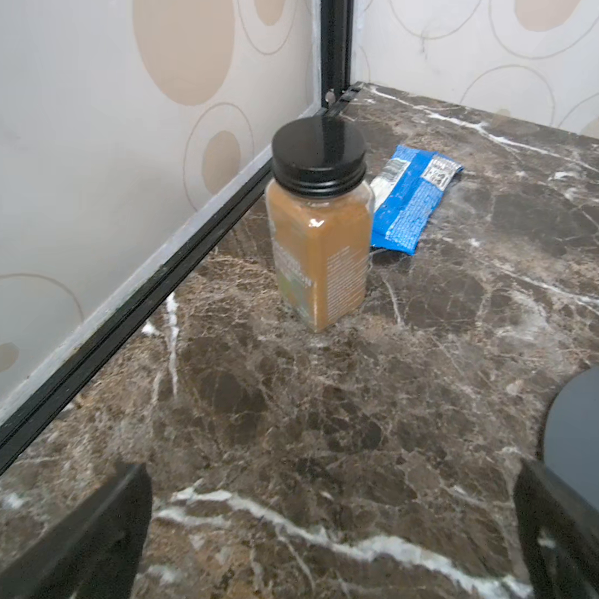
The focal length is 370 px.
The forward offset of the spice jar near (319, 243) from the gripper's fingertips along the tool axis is 3.8 inches.
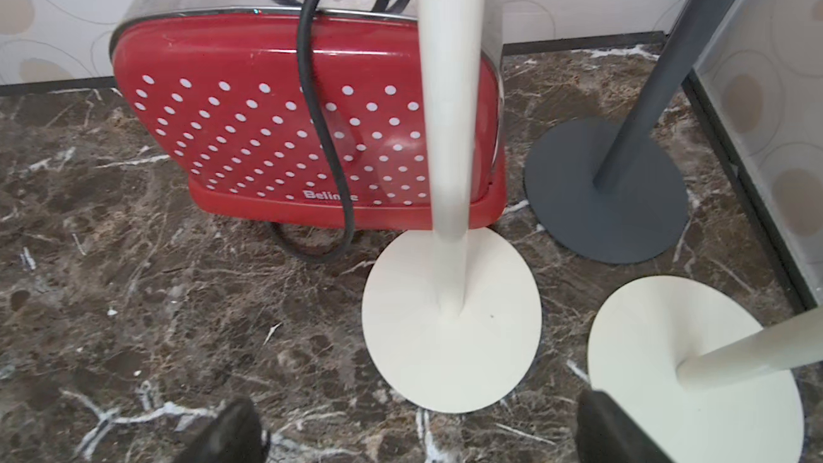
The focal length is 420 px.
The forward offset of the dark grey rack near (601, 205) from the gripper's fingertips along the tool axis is 10.1 inches.
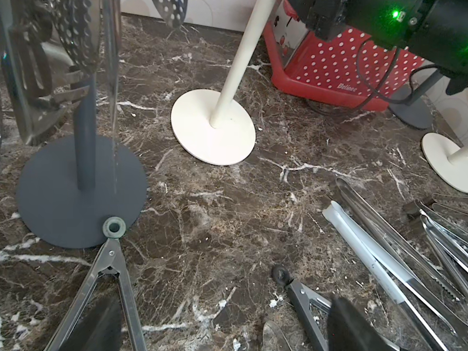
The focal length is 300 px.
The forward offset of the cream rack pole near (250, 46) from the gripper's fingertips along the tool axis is 12.4 inches.
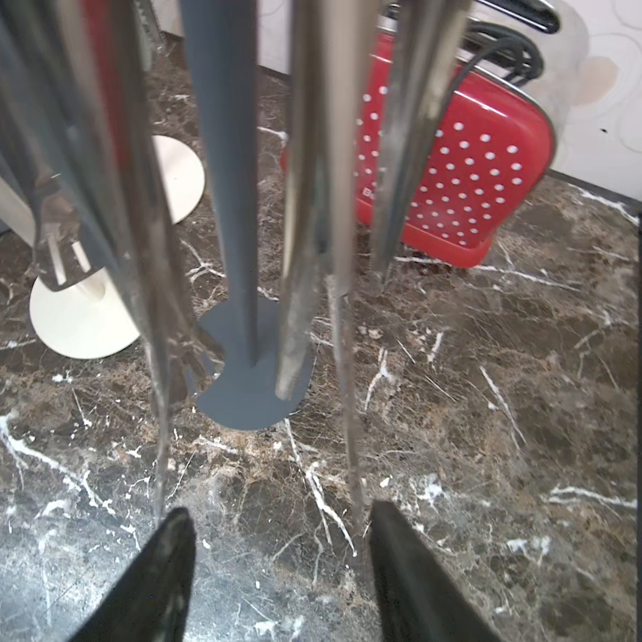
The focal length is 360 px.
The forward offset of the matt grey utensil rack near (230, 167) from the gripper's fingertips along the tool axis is 2.5 inches.
